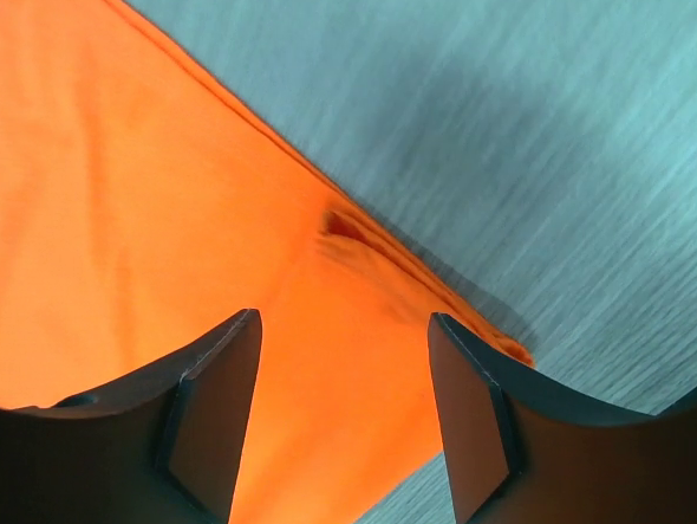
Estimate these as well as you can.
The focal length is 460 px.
### Depth reading at point (143, 482), in centimetres? Say it as you would aloud.
seven centimetres

### Which is at less depth: point (323, 476) or point (216, 402)?
point (216, 402)

### Order point (255, 182) and point (282, 421) by distance to the camera: which is closest?
point (255, 182)

### What's the spatial distance between point (282, 421) and point (143, 482), in centimetres? Say it as you would aloud.
twenty centimetres

### Estimate the distance between the camera and point (210, 214). Use centimetres. Say it as you would aloud.
twenty-three centimetres

### Distance of point (255, 182) relative to point (216, 402), in centimetres? Say it as you would aloud.
thirteen centimetres

### Point (312, 235) is how far from the camera, in centimetres? Say it as you would aloud.
twenty-one centimetres

### How far apart, point to point, are point (323, 476) and point (210, 214), in centimetres? Say it as you would aloud.
sixteen centimetres

